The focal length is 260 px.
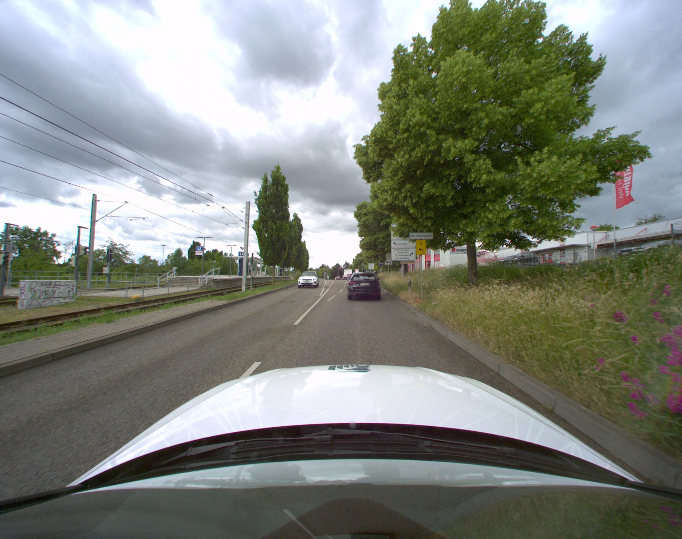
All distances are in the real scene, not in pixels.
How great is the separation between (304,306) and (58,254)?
242ft

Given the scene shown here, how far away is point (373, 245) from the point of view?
83.6 feet

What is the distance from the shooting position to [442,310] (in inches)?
273

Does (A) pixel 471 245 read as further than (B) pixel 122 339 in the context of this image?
Yes

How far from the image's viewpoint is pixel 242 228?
2184 centimetres

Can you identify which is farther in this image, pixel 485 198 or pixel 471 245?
pixel 471 245

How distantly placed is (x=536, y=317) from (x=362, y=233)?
2261 centimetres

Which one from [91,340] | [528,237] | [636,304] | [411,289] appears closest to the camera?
[636,304]

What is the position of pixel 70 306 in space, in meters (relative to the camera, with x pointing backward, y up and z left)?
(-12.48, -1.86, 13.45)

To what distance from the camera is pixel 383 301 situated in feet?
41.3

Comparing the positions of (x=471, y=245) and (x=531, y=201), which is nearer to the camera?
(x=531, y=201)

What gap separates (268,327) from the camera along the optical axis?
23.0 feet

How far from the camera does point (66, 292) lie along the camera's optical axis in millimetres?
13490

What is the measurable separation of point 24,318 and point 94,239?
45.9ft

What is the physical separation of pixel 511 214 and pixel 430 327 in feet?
15.5

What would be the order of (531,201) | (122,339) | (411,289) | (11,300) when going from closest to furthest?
(122,339), (531,201), (411,289), (11,300)

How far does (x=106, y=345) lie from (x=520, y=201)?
1120 centimetres

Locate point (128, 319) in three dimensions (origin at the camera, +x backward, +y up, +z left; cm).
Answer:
(-723, -143, 616)

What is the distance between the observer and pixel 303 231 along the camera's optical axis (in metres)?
42.3

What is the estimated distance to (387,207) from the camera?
1033 centimetres

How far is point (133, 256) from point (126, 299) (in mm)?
63348

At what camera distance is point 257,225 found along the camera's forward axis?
25.1 m

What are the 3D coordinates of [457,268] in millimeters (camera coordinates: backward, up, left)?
(-16373, -35, -7195)
